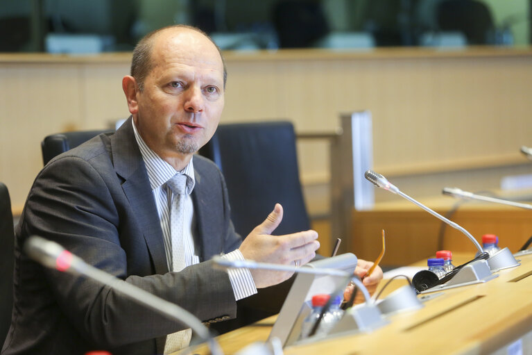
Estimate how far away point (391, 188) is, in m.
3.318
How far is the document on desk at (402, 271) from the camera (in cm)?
359.3
